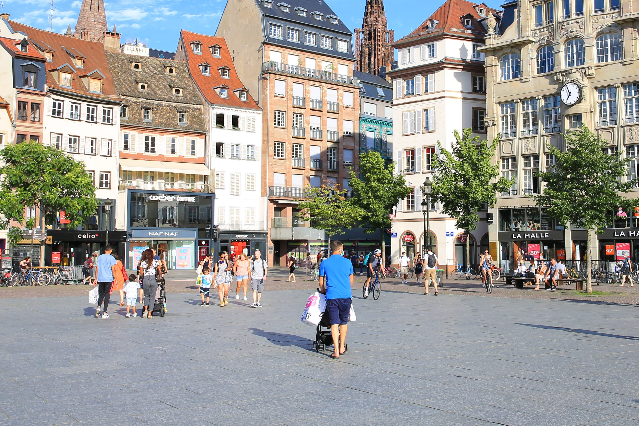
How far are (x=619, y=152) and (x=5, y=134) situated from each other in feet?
137

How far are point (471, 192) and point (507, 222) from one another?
592 inches

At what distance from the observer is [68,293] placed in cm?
3430

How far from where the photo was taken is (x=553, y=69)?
167ft

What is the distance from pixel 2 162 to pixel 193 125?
14784 millimetres

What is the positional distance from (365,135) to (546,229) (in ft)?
90.7

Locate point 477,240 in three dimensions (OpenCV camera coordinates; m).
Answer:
(11.31, 1.97, 56.37)

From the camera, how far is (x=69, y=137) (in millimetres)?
59828

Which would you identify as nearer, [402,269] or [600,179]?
[600,179]

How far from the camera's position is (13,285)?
133ft

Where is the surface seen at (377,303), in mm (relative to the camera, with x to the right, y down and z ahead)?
(2029, 3120, 27984)

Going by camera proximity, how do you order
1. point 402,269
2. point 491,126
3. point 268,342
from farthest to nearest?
point 491,126, point 402,269, point 268,342

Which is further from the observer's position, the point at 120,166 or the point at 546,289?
the point at 120,166

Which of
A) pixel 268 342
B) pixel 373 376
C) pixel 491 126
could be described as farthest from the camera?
pixel 491 126

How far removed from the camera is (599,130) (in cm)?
4821

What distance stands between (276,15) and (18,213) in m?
32.2

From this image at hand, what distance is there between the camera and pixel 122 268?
24985 mm

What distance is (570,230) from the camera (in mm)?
49452

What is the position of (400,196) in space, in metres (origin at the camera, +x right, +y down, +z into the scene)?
(5.75, -1.19, 56.19)

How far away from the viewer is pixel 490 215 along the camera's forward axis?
5388 centimetres

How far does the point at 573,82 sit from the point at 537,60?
150 inches

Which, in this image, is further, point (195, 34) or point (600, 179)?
point (195, 34)

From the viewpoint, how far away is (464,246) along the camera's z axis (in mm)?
56916
